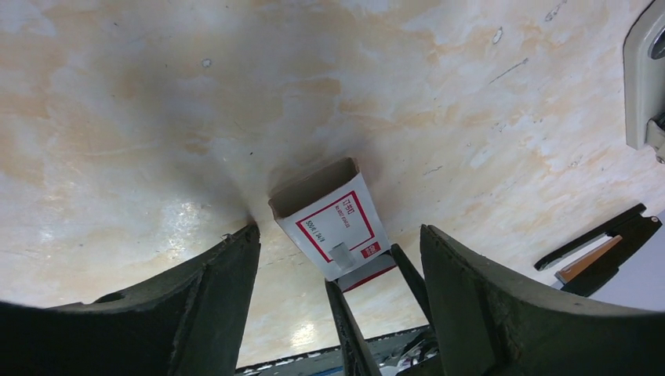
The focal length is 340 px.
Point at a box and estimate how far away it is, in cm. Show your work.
Position in the image: (324, 211)
Edge pixels: (293, 241), (371, 202)
Size in the image = √((371 - 293)² + (241 - 202)²) = 87 px
Physical size ≈ 3.8 cm
Depth = focal length · physical size / size in the image = 340 · 3.8 / 87 = 14.9 cm
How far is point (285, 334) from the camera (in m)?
0.262
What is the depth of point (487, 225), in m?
0.262
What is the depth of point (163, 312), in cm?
6.7
